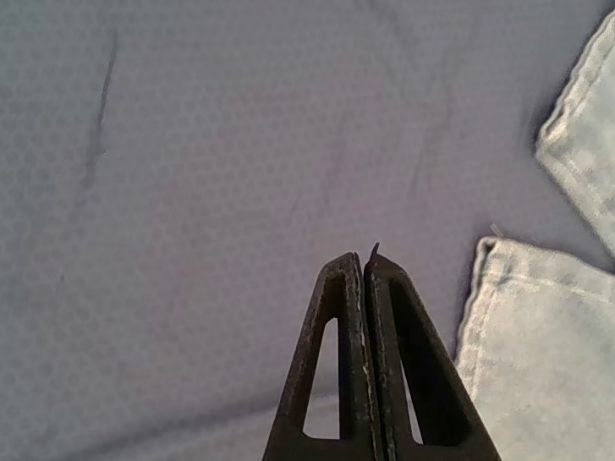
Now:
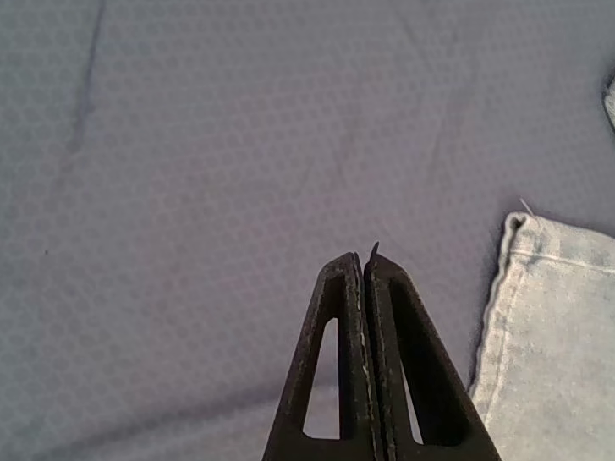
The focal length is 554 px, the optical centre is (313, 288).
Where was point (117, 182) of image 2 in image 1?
[125, 215]
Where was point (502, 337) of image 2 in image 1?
[475, 352]
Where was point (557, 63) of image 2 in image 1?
[526, 100]
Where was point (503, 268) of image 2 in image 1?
[476, 288]
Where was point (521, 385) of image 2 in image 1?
[493, 395]
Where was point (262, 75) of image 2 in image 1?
[256, 117]
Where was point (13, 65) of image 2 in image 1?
[34, 112]
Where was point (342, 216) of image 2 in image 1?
[328, 242]
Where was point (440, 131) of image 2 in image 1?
[418, 164]
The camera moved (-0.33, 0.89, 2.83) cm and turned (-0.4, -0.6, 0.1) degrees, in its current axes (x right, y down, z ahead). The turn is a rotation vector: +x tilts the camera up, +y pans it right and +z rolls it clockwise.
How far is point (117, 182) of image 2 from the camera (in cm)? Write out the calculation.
Match in image 1: (125, 215)
Lens distortion: small
With the camera's turn undone = (125, 215) rotated by (0.4, 0.6, -0.1) degrees = (131, 212)
Parallax in y = 212 - 182 = 30 px
Pixels from centre = 212 - 288 = -76 px
Depth = (focal length * move down - pixels from centre * move ahead) / parallax = (554 * 0.89 - (-76) * 2.83) / 30 = (493.06 - (-215.08)) / 30 = 708.14 / 30 = 23.6 cm
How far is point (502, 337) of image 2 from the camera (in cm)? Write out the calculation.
Match in image 1: (475, 352)
Lens distortion: small
With the camera's turn undone = (475, 352) rotated by (0.4, 0.6, -0.1) degrees = (481, 348)
Parallax in x = 481 - 502 = -21 px
Pixels from centre = 481 - 313 = 168 px
Depth = (focal length * move right - pixels from centre * move ahead) / parallax = (554 * (-0.33) - 168 * 2.83) / (-21) = (-182.82 - 475.44) / (-21) = -658.26 / (-21) = 31.3 cm
